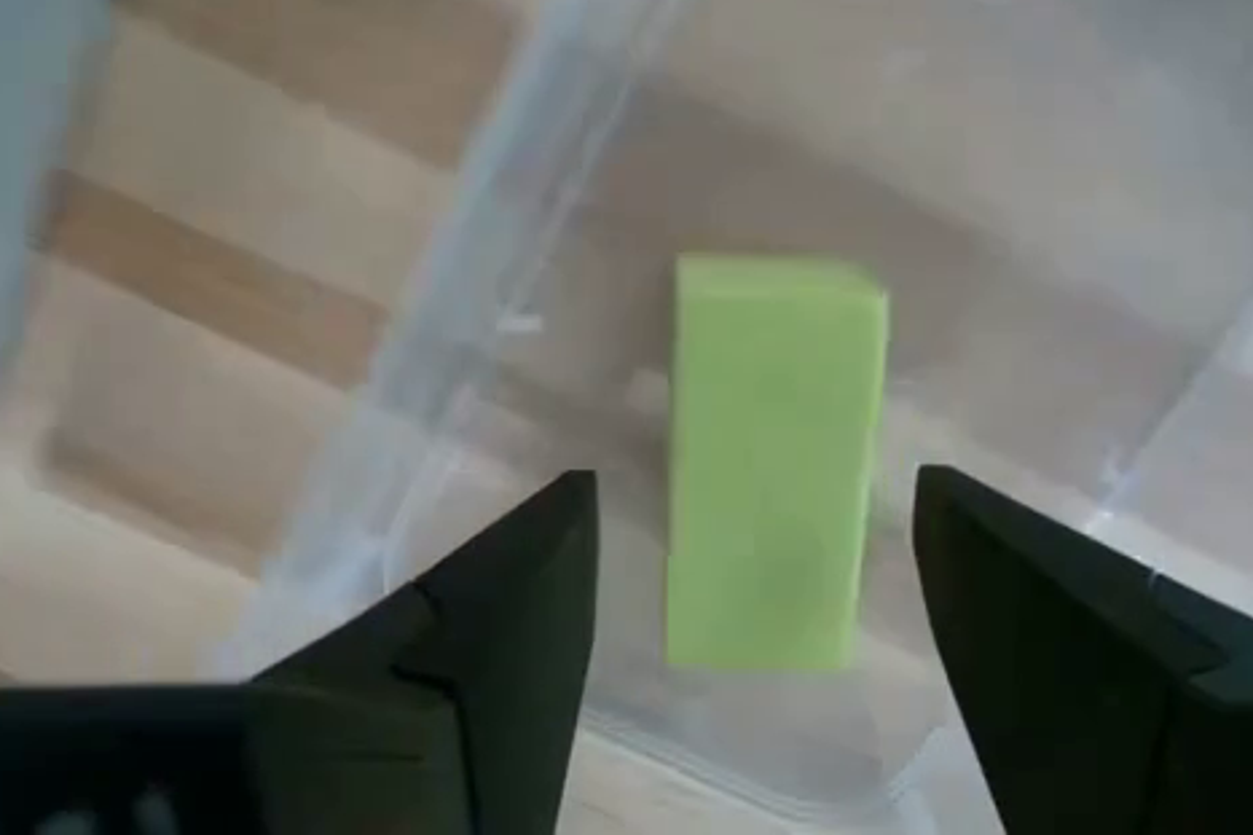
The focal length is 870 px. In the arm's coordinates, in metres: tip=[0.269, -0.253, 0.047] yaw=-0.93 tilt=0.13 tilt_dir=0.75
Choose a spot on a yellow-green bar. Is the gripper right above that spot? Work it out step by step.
Yellow-green bar: pixel (774, 460)
Spot straight below the gripper: (759, 452)
Gap right in the picture: about 0.002 m
Gap up in the picture: about -0.002 m
Picture right, in the arm's axes = (cos(yaw), sin(yaw)) = (cos(-0.93), sin(-0.93)) = (0.598, -0.802)
Picture up, in the arm's axes = (-sin(yaw), cos(yaw)) = (0.802, 0.598)
Move = gap right * picture right + gap up * picture up = 0.002 * (0.598, -0.802) + (-0.002) * (0.802, 0.598) = (0.000, -0.003) m
Target = tip + move = (0.269, -0.253) + (0.000, -0.003) = (0.269, -0.256) m
Distance to move = sqrt(0.000^2 + (-0.003)^2) = 0.003 m
Lined up (within 0.02 m)? 0.003 < 0.02, so yes
